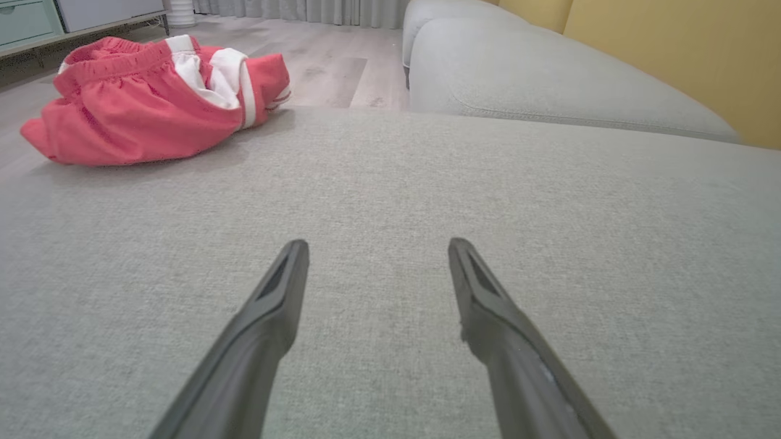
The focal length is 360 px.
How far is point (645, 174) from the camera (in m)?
0.31
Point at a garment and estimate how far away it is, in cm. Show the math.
Pixel: (156, 101)
Edge pixels: (153, 42), (156, 161)
Apparent span = √((156 - 153)² + (161 - 42)²) = 119 px
Real span ≈ 9.6 cm
Distance = focal length · real span / apparent span = 360 · 9.6 / 119 = 29.0 cm
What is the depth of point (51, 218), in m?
0.24
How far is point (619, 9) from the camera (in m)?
1.09
